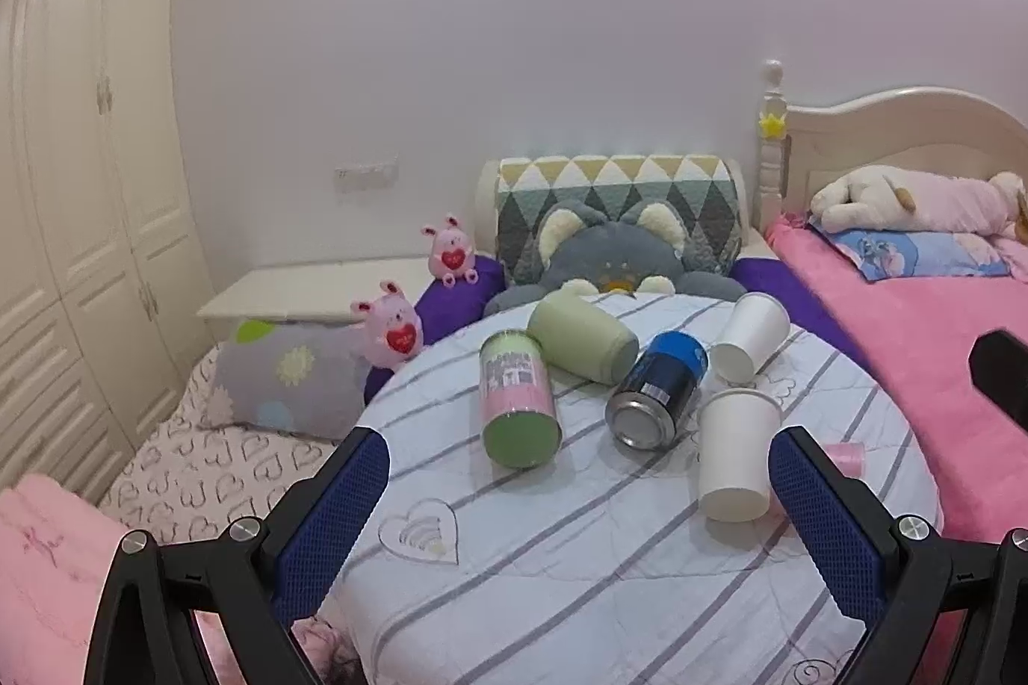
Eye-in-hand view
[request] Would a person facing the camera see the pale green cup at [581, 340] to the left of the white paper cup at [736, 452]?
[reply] no
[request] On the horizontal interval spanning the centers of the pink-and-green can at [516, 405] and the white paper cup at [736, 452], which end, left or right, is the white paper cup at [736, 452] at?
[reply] right
